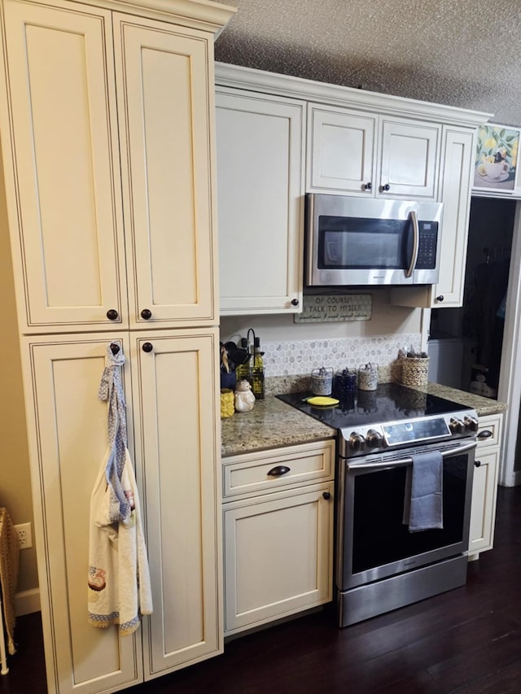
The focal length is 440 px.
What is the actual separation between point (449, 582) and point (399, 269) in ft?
5.27

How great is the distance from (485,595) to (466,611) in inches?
7.0

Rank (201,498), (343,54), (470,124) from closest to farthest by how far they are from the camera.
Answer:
1. (201,498)
2. (343,54)
3. (470,124)

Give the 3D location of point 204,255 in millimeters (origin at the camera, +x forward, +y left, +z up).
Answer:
(1532, 192, 317)

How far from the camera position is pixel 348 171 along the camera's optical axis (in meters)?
2.13

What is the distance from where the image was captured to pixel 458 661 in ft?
6.06

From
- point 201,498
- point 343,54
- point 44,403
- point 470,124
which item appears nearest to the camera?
point 44,403

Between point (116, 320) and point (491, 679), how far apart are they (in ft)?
6.54

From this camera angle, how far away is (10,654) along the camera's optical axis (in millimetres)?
1854

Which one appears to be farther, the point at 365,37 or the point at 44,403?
the point at 365,37

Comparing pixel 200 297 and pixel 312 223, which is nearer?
pixel 200 297

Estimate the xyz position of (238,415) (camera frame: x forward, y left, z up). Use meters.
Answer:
(2.07, 0.10, -0.32)

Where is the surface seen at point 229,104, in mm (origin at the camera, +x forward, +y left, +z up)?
(1859, 131, 1016)

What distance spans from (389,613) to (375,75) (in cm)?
260

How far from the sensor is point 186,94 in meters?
1.45

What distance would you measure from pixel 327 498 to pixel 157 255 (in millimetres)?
1245

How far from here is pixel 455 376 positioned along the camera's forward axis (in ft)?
14.6

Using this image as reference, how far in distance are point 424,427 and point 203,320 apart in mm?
1158

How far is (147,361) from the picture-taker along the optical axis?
4.91ft

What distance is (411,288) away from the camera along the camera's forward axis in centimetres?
256

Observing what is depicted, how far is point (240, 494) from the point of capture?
177 cm

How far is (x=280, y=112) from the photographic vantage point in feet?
6.39

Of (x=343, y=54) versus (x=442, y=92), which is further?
(x=442, y=92)
